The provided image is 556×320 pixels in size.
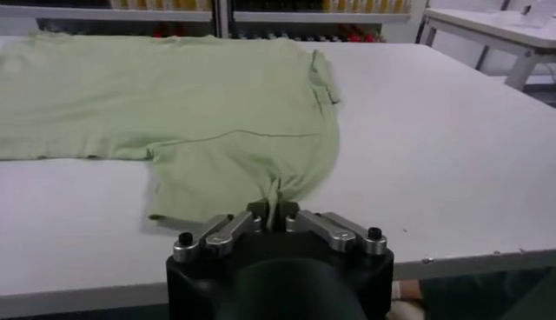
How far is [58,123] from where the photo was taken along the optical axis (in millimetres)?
333

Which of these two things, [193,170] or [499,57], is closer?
[193,170]

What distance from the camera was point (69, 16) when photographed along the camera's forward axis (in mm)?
1228

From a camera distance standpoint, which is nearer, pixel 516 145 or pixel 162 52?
pixel 516 145

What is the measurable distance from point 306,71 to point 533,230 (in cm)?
37.2

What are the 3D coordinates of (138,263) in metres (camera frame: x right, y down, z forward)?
(-0.099, 0.071, 0.197)

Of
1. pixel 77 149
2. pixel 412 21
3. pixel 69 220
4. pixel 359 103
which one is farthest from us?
pixel 412 21

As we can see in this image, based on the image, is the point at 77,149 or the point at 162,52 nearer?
the point at 77,149

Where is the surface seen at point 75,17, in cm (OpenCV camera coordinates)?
(-89.9, -62.4, 122.9)

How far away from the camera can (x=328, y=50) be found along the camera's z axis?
2.050 feet

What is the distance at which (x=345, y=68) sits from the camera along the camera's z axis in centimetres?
53.4

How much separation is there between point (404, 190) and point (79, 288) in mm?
263

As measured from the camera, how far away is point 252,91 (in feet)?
1.377

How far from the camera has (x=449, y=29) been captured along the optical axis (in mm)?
1110

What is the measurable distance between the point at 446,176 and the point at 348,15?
131.2cm

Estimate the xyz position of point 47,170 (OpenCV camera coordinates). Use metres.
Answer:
(-0.234, 0.010, 0.282)

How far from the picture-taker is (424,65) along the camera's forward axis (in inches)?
22.22

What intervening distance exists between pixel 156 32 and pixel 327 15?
85.3cm

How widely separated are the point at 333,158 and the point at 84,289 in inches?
9.09

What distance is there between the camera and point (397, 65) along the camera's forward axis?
0.556m

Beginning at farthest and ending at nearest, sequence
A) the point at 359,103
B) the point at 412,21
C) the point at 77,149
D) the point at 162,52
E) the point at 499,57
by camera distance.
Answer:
the point at 499,57 > the point at 412,21 > the point at 162,52 > the point at 359,103 > the point at 77,149

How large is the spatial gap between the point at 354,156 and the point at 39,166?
0.324m

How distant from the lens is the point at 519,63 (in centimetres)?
88.3
